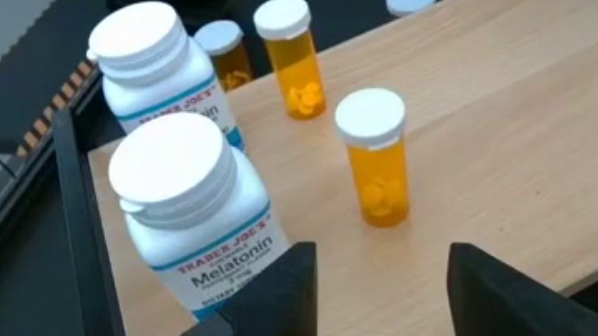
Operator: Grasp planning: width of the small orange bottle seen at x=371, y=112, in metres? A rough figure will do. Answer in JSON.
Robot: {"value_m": 0.02}
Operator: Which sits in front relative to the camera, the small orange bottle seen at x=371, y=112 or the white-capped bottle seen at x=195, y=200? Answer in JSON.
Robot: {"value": "white-capped bottle"}
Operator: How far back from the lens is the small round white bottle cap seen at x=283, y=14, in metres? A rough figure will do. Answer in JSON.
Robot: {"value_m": 0.26}
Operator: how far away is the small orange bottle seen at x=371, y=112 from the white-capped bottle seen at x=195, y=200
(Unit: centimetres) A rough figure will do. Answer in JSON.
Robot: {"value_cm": 7}
